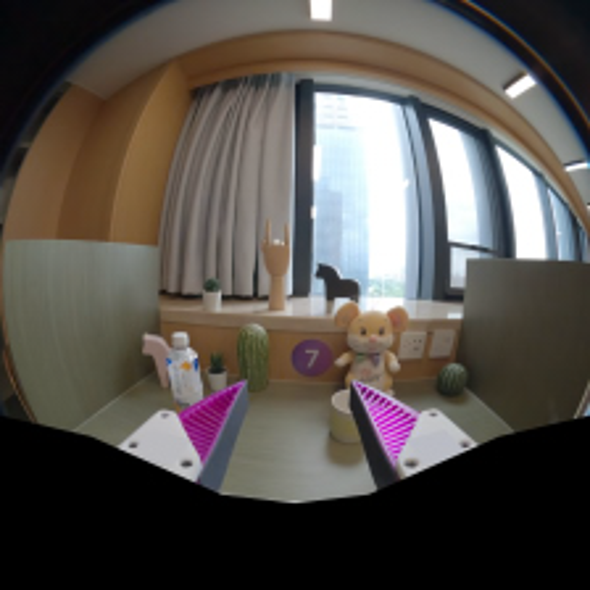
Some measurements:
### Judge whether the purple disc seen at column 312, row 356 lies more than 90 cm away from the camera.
Nope

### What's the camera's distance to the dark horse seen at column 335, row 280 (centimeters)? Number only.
68.4

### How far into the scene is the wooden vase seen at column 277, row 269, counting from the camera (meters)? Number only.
0.719

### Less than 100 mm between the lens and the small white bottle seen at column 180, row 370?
Nope

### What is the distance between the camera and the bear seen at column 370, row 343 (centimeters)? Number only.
52.2

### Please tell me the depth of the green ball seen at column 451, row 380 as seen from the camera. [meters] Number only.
0.495

